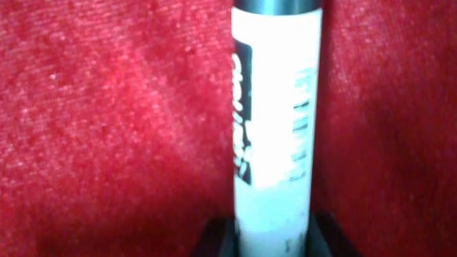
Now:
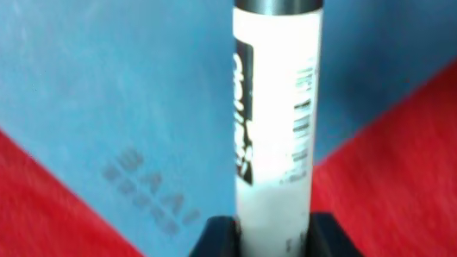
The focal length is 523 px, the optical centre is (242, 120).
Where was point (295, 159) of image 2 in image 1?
moved
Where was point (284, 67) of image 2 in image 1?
moved
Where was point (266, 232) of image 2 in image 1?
moved
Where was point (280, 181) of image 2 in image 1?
moved
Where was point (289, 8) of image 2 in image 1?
moved
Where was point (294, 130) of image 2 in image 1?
moved
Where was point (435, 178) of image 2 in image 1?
out of view
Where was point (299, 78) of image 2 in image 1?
moved
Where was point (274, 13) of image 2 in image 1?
moved
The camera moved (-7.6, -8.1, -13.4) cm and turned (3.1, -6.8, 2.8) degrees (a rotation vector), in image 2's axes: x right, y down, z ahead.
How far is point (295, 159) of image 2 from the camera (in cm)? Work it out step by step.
Same point in image 1: it moved, so can't triangulate
Estimated depth ~ 9.7 cm
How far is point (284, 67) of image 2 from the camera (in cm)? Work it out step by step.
Same point in image 1: it moved, so can't triangulate
Estimated depth ~ 8.8 cm
